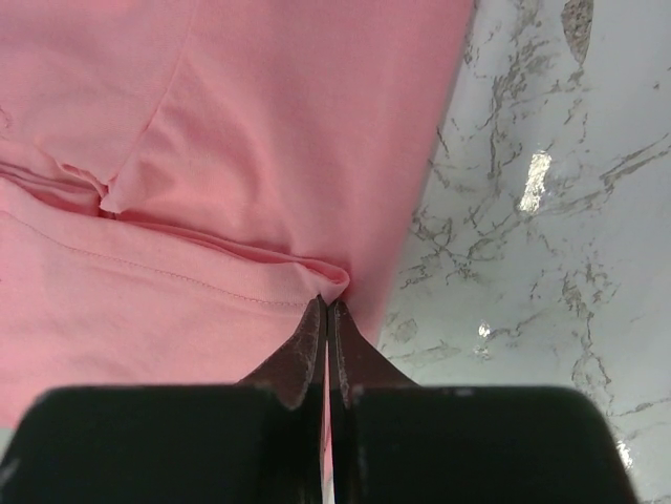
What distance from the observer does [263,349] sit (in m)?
0.17

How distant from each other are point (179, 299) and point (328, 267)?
0.229 feet

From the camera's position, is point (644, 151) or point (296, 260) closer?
point (644, 151)

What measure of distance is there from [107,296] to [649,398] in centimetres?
21.7

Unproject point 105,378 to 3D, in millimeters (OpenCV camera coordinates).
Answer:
(-119, 65, 212)

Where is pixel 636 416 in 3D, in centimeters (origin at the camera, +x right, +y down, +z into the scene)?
(10.3, 5.6, 13.8)

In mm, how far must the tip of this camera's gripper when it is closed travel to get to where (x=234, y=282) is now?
39

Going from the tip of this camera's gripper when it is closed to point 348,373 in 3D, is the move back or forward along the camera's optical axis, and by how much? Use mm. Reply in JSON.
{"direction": "back", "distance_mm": 66}

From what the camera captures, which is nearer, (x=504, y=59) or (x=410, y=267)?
(x=504, y=59)

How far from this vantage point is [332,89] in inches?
4.92

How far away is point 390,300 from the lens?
151 mm

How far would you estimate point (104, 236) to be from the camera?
17.0 cm

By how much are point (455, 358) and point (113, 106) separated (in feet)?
0.50

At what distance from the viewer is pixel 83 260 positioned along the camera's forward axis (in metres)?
0.18

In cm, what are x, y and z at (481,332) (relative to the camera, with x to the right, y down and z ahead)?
(5.2, 2.8, 14.4)

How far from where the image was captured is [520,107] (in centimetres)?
11.4

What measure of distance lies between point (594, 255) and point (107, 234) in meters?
0.18

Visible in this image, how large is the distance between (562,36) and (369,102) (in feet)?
0.17

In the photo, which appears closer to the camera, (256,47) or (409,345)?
(256,47)

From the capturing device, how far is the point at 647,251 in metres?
0.12

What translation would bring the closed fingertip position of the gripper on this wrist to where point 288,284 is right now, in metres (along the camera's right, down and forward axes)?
(-0.015, -0.009, 0.003)

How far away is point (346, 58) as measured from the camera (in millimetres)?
120

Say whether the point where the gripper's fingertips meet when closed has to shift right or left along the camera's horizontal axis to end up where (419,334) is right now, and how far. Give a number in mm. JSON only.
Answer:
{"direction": "right", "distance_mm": 34}

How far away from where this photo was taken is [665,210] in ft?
0.37

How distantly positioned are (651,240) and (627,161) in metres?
0.03
